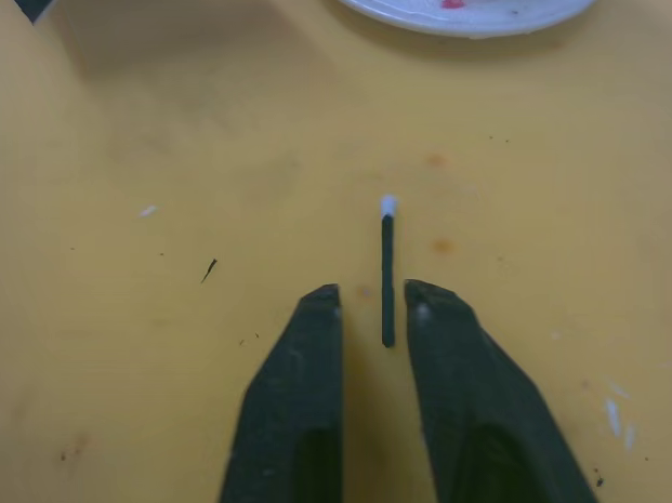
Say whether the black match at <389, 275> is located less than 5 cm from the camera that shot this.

Nope

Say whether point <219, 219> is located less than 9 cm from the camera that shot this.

Nope

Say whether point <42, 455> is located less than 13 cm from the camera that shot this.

Yep

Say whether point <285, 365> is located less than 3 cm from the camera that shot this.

Nope

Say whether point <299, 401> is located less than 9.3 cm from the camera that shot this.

Yep

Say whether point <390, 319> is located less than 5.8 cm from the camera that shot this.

Nope

